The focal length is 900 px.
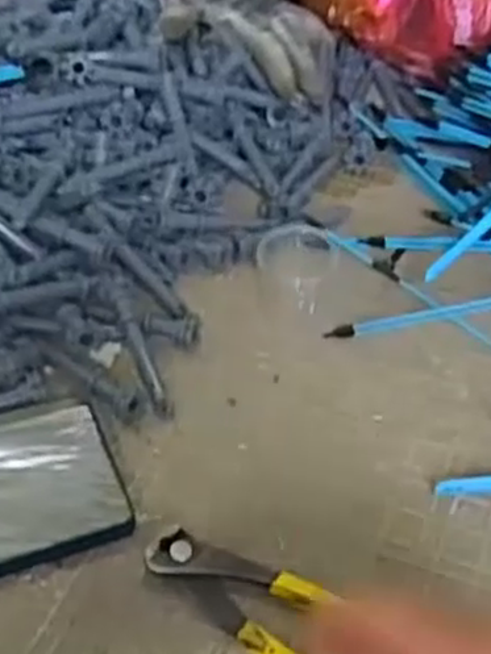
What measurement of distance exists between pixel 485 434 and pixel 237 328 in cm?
16.2

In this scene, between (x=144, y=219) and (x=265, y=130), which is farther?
(x=265, y=130)

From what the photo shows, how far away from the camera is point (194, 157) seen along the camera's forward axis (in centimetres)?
63.9

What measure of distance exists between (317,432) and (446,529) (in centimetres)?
9.2

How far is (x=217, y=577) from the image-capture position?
423 mm

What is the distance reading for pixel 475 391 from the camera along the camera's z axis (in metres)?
0.524

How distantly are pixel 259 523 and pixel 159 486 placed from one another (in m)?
0.057

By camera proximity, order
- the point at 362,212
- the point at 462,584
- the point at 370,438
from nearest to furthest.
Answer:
the point at 462,584 → the point at 370,438 → the point at 362,212

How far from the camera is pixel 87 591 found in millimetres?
421

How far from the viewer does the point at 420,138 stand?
0.690m

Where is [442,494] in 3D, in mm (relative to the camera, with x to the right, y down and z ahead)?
(103, 87, 462)

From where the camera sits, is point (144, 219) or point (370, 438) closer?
point (370, 438)

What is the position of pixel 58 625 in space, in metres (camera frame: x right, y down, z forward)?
(-0.087, 0.138, 0.407)

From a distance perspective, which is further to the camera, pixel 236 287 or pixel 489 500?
pixel 236 287

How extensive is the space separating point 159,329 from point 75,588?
0.177 metres

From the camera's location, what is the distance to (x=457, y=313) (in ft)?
1.828

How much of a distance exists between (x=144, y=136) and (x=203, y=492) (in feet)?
0.912

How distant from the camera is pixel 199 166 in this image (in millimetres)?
650

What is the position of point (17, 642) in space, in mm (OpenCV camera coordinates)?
(-104, 144, 401)

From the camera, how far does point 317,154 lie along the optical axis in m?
0.680

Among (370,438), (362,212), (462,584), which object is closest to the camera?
(462,584)

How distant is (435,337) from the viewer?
1.811 ft

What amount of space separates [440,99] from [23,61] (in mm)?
299
